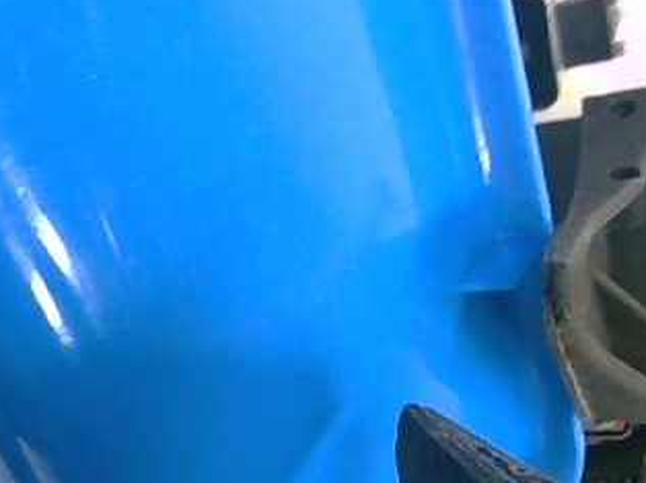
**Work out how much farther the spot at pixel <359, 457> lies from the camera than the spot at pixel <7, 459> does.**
The spot at pixel <359, 457> is farther by 5.3 centimeters.

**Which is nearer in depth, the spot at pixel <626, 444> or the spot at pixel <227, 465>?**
The spot at pixel <227, 465> is the nearer one.

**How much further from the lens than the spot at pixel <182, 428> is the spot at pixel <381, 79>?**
Just about 3.7 centimeters.

